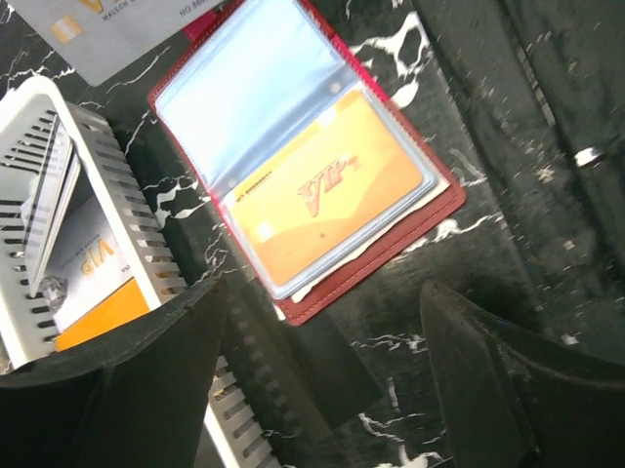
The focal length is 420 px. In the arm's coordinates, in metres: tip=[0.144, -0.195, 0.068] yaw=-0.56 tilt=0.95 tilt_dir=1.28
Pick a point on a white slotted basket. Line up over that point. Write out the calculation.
White slotted basket: at (0, 160)
Going straight down, the gripper lands at: (361, 278)
Gap right in the image ≈ -0.222 m
Gap up in the image ≈ 0.068 m
Image right, in the arm's axes = (cos(yaw), sin(yaw)) = (cos(-0.56), sin(-0.56)) = (0.847, -0.531)
Image up, in the arm's axes = (-sin(yaw), cos(yaw)) = (0.531, 0.847)
Move = gap right · image right + gap up · image up = -0.222 · (0.847, -0.531) + 0.068 · (0.531, 0.847) = (-0.152, 0.175) m
Goal = tip + move = (0.144, -0.195) + (-0.152, 0.175) = (-0.008, -0.020) m
Distance to move = √((-0.152)² + 0.175²) = 0.232 m
Lined up before the move (within 0.02 m)? 0.232 ≥ 0.02, so no
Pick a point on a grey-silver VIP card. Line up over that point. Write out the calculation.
Grey-silver VIP card: at (102, 33)
Going straight down, the gripper lands at: (361, 278)
Gap right in the image ≈ -0.110 m
Gap up in the image ≈ 0.113 m
Image right, in the arm's axes = (cos(yaw), sin(yaw)) = (cos(-0.56), sin(-0.56)) = (0.847, -0.531)
Image up, in the arm's axes = (-sin(yaw), cos(yaw)) = (0.531, 0.847)
Move = gap right · image right + gap up · image up = -0.110 · (0.847, -0.531) + 0.113 · (0.531, 0.847) = (-0.033, 0.154) m
Goal = tip + move = (0.144, -0.195) + (-0.033, 0.154) = (0.111, -0.041) m
Distance to move = √((-0.033)² + 0.154²) = 0.157 m
Lined up before the move (within 0.02 m)? 0.157 ≥ 0.02, so no
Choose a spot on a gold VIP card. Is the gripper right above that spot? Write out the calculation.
Gold VIP card: at (343, 171)
Going straight down, the gripper lands at: (361, 278)
Gap right in the image ≈ -0.006 m
Gap up in the image ≈ 0.049 m
Image right, in the arm's axes = (cos(yaw), sin(yaw)) = (cos(-0.56), sin(-0.56)) = (0.847, -0.531)
Image up, in the arm's axes = (-sin(yaw), cos(yaw)) = (0.531, 0.847)
Move = gap right · image right + gap up · image up = -0.006 · (0.847, -0.531) + 0.049 · (0.531, 0.847) = (0.021, 0.045) m
Goal = tip + move = (0.144, -0.195) + (0.021, 0.045) = (0.165, -0.150) m
Distance to move = √(0.021² + 0.045²) = 0.050 m
Lined up (within 0.02 m)? 0.050 ≥ 0.02, so no
